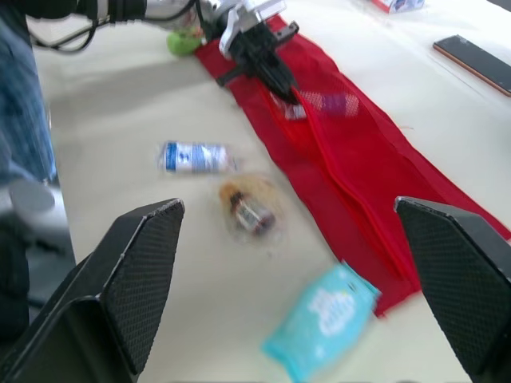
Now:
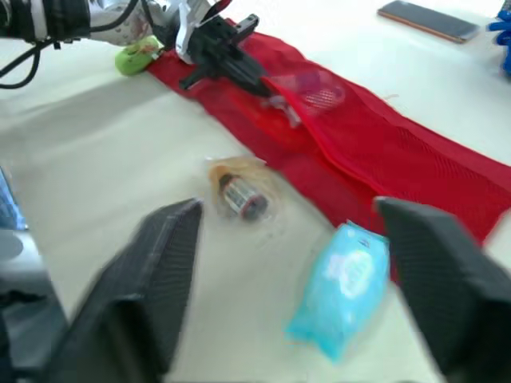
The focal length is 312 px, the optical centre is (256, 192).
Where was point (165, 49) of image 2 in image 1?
[215, 41]
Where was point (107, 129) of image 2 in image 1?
[146, 108]
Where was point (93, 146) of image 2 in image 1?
[131, 121]
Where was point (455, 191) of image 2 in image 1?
hidden
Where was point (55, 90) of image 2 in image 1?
[109, 59]
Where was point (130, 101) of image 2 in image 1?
[172, 85]
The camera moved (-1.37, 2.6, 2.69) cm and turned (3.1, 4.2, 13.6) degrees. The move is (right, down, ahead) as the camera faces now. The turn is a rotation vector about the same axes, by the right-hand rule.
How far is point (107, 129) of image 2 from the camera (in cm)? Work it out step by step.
Same point in image 1: (146, 108)
Lens distortion: small
With the camera's turn undone = (146, 108) rotated by (-3.1, -4.2, -13.6) degrees = (106, 155)
Parallax in y = 155 - 129 = 26 px
Pixels from centre = 155 - 192 = -37 px
Depth = (focal length * move down - pixels from centre * move ahead) / parallax = (312 * 2.6 - (-37) * 2.69) / 26 = (811.2 - (-99.53)) / 26 = 910.73 / 26 = 35.0 cm
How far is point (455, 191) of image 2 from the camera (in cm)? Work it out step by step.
Same point in image 1: hidden, so can't triangulate
Depth: about 28.3 cm
